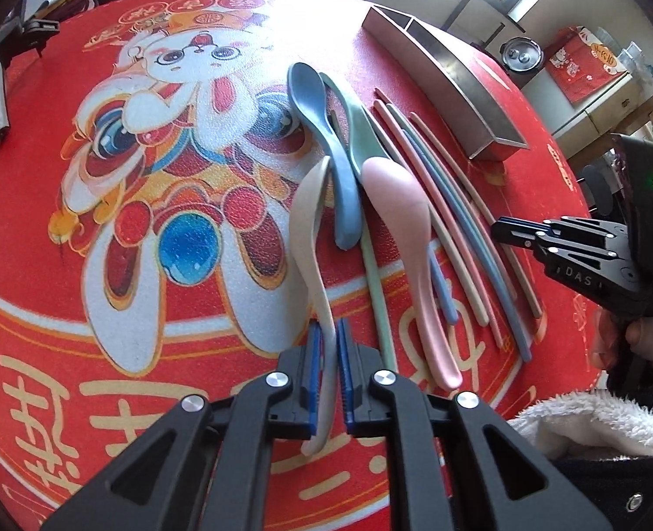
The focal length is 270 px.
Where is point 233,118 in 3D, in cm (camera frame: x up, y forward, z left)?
(10.0, 15.7, 6.4)

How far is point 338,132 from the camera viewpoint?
176mm

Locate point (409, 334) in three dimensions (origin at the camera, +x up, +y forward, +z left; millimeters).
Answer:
(-41, 151, -49)

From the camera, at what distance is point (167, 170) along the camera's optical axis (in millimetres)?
133

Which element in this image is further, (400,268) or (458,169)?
(458,169)

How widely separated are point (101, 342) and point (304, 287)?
0.115m

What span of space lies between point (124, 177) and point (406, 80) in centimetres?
29.3

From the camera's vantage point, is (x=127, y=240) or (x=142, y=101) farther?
(x=142, y=101)

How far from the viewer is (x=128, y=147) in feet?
0.418

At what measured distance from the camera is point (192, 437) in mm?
48

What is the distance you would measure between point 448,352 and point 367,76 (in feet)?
0.847

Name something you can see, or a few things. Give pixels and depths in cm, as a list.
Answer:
- beige spoon [305,225]: 12.3 cm
- green spoon [362,139]: 16.8 cm
- pink spoon [405,225]: 14.0 cm
- blue spoon [321,125]: 15.9 cm

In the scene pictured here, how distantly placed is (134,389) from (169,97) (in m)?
0.195

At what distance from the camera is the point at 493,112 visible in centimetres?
24.6

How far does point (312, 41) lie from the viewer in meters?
0.220

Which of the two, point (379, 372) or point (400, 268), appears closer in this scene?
point (379, 372)

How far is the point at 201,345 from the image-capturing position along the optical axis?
0.115 m

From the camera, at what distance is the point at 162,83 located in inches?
5.86
